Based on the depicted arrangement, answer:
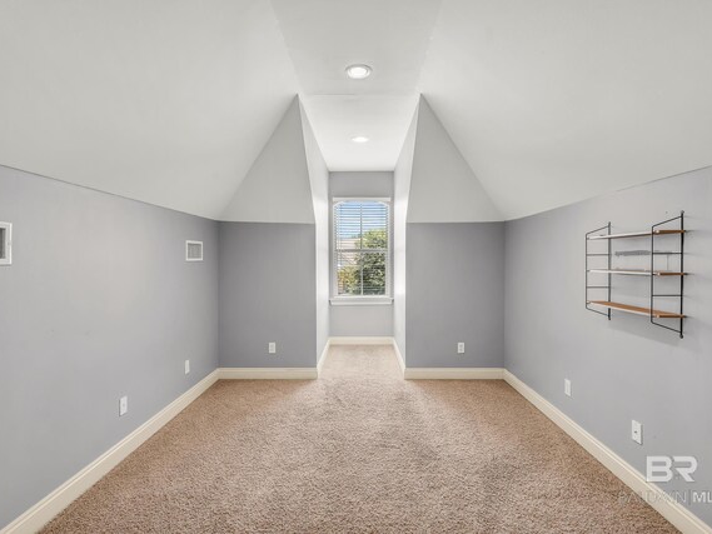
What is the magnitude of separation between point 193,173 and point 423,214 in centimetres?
217

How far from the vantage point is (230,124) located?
2814 mm

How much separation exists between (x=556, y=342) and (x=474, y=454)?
1146mm

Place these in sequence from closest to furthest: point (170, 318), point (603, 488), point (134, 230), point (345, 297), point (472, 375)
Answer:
point (603, 488), point (134, 230), point (170, 318), point (472, 375), point (345, 297)

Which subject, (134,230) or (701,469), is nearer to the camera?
(701,469)

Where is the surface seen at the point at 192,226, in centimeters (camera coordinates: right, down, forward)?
(-149, -36, 348)

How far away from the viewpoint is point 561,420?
287cm

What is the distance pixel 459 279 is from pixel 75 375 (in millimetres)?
3299

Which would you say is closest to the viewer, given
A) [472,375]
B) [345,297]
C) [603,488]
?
[603,488]

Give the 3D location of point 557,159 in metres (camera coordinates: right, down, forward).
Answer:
(1.31, -0.70, 2.43)

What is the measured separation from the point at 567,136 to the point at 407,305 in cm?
231

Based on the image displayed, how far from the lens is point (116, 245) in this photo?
244 cm

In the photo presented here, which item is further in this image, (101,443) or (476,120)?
(476,120)

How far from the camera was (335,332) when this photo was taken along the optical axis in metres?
5.67

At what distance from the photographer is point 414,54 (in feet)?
8.23

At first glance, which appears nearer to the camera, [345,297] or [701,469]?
[701,469]

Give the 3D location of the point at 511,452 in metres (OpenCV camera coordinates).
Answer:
(1.04, 1.24, 2.52)

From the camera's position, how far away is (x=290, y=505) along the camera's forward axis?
2.01m

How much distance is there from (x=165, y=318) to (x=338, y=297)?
2.93 metres

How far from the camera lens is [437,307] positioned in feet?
13.3

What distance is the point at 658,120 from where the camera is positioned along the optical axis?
5.40 ft

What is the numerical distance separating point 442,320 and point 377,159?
2.24 m

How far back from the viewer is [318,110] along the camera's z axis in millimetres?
3381
